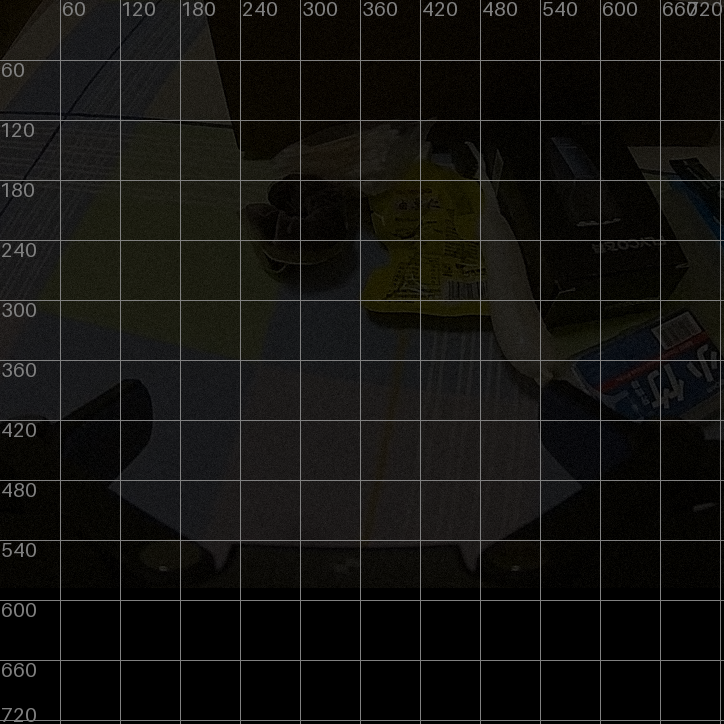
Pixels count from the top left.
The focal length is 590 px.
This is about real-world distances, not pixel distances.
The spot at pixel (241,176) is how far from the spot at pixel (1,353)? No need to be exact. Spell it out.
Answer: nineteen centimetres
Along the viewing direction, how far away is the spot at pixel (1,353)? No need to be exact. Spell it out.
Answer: thirty centimetres
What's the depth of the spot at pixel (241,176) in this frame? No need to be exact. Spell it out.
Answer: thirty-seven centimetres
